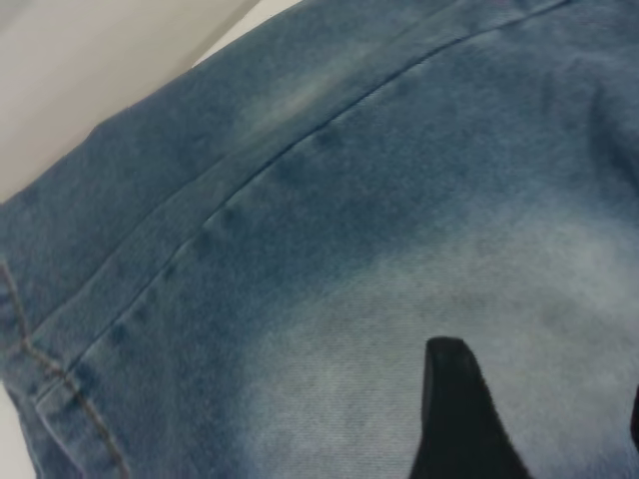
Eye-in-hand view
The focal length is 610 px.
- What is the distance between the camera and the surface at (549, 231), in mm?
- It's 241 mm away.
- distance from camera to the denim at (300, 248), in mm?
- I'd say 251 mm.
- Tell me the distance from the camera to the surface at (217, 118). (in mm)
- Maybe 271 mm.
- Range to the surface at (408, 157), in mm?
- The surface at (408, 157) sits about 254 mm away.
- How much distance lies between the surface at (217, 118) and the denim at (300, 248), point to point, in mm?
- Around 71 mm.
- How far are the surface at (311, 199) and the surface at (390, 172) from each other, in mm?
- That's roughly 35 mm.
